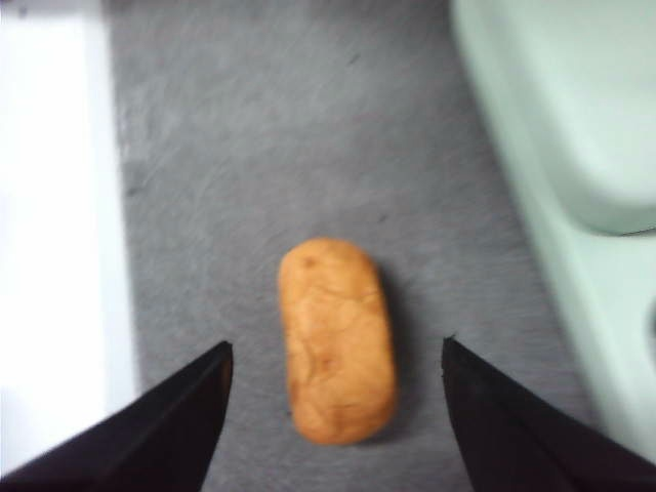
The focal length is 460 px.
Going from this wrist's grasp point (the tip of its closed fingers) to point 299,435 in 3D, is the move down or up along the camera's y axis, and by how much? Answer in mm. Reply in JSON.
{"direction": "down", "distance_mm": 64}

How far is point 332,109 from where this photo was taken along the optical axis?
282 mm

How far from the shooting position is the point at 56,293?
0.829ft

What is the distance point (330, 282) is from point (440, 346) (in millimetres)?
72

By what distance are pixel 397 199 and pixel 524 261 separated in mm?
76

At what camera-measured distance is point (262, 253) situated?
255 mm

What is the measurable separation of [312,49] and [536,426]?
0.272m

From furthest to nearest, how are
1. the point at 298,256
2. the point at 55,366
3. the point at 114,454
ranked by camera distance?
the point at 55,366 → the point at 298,256 → the point at 114,454

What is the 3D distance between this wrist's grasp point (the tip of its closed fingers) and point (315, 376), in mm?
76

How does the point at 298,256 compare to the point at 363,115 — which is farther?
the point at 363,115

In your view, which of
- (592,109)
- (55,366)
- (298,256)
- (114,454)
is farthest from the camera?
(55,366)

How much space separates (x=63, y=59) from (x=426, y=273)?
0.270 meters

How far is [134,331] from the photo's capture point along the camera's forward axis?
0.803 ft

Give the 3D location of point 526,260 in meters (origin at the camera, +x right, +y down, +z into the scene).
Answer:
(0.102, 0.009, 0.248)

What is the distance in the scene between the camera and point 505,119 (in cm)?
21.8

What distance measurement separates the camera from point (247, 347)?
24.0 cm

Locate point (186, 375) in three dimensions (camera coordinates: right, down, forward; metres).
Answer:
(-0.032, 0.028, 0.100)

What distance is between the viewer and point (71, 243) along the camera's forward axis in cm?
26.1

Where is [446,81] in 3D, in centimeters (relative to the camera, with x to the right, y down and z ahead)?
(6.8, -10.1, 28.6)

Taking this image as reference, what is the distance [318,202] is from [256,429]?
0.407ft

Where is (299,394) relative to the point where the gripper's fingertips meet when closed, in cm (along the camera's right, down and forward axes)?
(-1.6, 3.3, 7.0)

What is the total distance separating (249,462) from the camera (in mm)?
224

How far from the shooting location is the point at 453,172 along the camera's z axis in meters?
0.266

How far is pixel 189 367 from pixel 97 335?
0.169 meters

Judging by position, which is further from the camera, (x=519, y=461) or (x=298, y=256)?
(x=298, y=256)

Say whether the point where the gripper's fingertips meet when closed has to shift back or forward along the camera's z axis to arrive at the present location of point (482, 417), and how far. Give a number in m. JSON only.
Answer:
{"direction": "back", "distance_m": 0.029}

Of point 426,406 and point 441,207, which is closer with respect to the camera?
point 426,406
